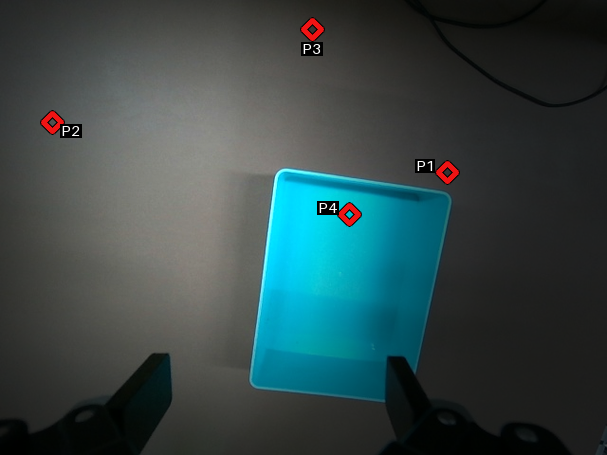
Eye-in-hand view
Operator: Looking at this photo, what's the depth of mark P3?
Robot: It's 549 mm away.
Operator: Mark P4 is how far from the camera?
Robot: I'd say 597 mm.
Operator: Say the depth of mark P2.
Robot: It's about 557 mm away.
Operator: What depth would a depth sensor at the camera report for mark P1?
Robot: The camera is 592 mm from mark P1.
